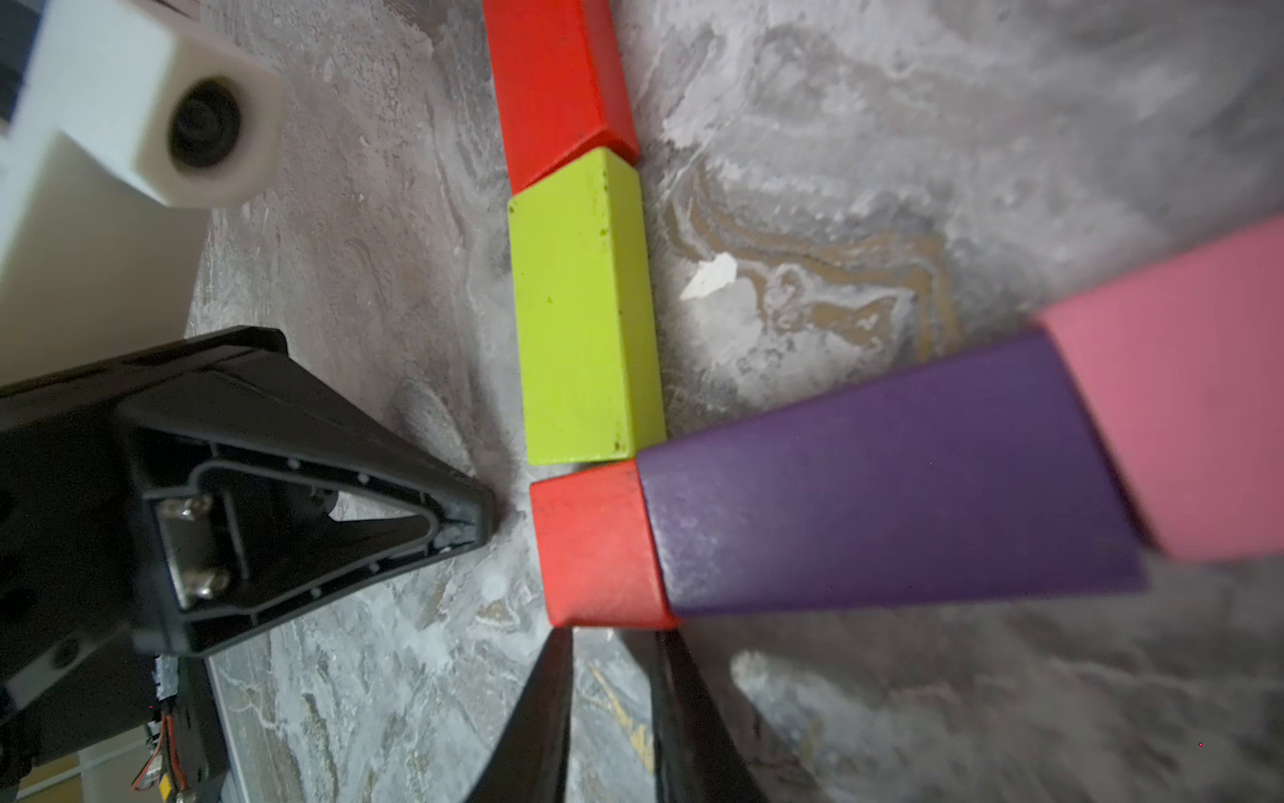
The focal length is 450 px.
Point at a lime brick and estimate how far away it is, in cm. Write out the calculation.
Pixel: (582, 280)
Opposite edges: (573, 161), (598, 460)
Apparent span = √((598 − 573)² + (460 − 161)²) = 300 px
Real span ≈ 5.9 cm
Depth = focal length × real span ÷ apparent span = 450 × 5.9 ÷ 300 = 8.8 cm
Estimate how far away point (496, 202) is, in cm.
13.3
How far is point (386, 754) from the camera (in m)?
0.162
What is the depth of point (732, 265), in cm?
9.1
